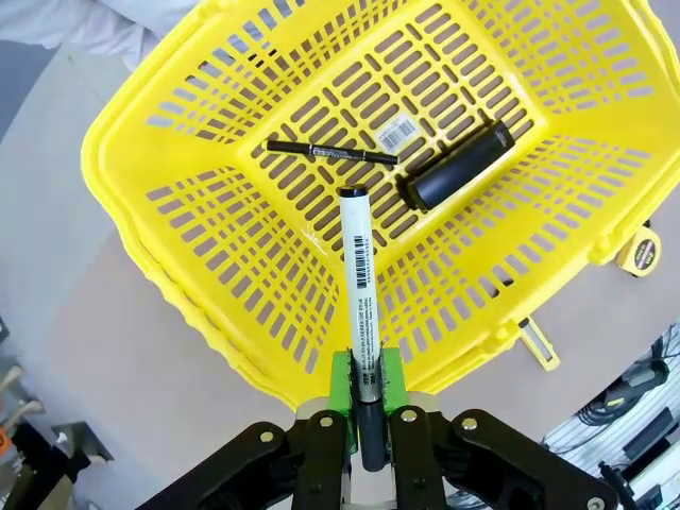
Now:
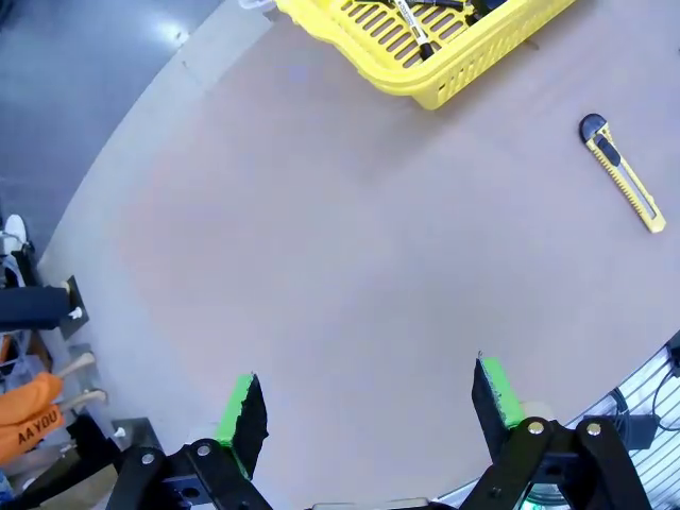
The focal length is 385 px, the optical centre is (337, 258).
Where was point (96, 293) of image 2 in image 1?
[12, 308]
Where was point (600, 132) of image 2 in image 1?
hidden
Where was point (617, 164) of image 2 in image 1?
[525, 327]
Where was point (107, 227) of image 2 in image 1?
[12, 241]
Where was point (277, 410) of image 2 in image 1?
hidden
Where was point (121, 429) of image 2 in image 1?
[62, 434]
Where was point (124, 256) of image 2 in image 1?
[65, 380]
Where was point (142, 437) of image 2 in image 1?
[83, 439]
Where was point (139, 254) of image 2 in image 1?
[80, 381]
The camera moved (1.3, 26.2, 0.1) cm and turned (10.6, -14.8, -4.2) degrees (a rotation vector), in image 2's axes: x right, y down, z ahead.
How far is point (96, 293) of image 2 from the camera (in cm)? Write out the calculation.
Match in image 1: (12, 308)
Lens distortion: too large to triangulate
Depth ≈ 178.4 cm
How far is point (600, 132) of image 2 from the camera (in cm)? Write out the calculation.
Match in image 1: hidden, so can't triangulate
Depth ≈ 31.5 cm
